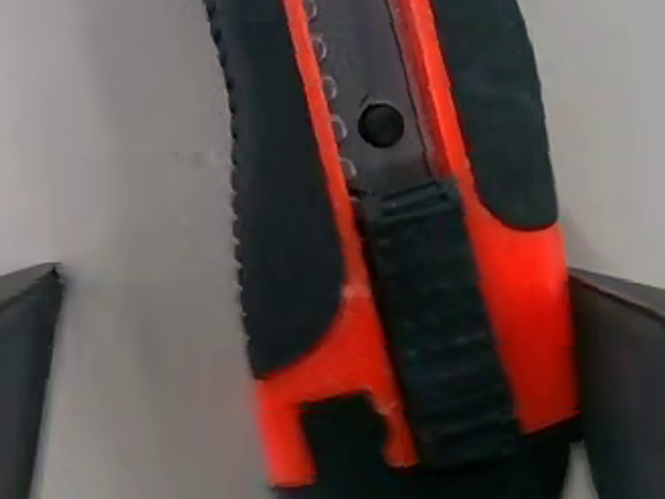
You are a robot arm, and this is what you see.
> For the log: distance between the surface at (x=29, y=221) and the knife at (x=374, y=168)?
[A] 2.7 in
[B] 1.7 in
B
> need distance the surface at (x=484, y=376) to the surface at (x=221, y=235)
[A] 2.1 in
[B] 1.4 in
B
> From where this photo was taken, how far away is the knife at (x=374, y=168)?
[A] 7.0 in
[B] 3.6 in
B
> What distance separates the surface at (x=29, y=221) from the camera?
[A] 7.0 in
[B] 3.9 in
B
> What's the straight distance from the surface at (x=372, y=334) over to the surface at (x=417, y=198)?
[A] 1.3 in
[B] 0.6 in
[C] 2.8 in
B
> If I'm looking through this camera, how far away is the surface at (x=221, y=235)?
[A] 6.7 in
[B] 4.0 in
[C] 11.3 in
B
> How far is the surface at (x=350, y=83) located from the surface at (x=318, y=227)?
0.7 in
